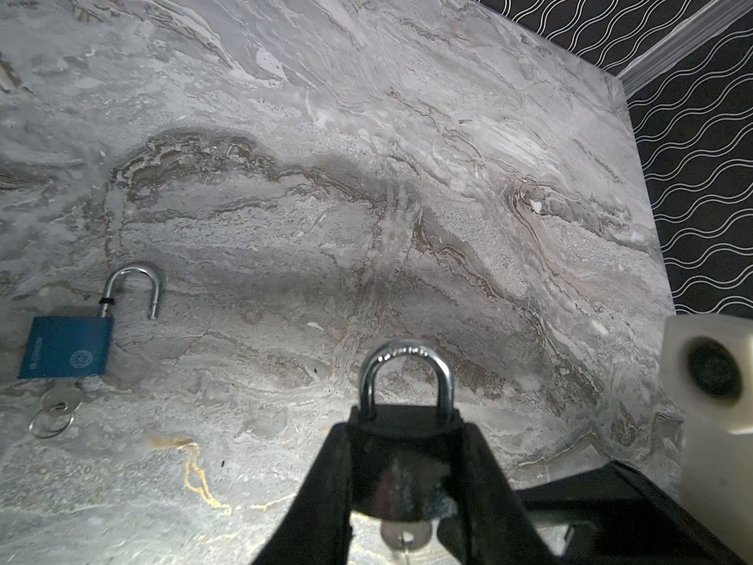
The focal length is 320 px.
the black padlock at 404,440 measured width: 3 cm
the silver shackle at 404,346 camera depth: 8 cm
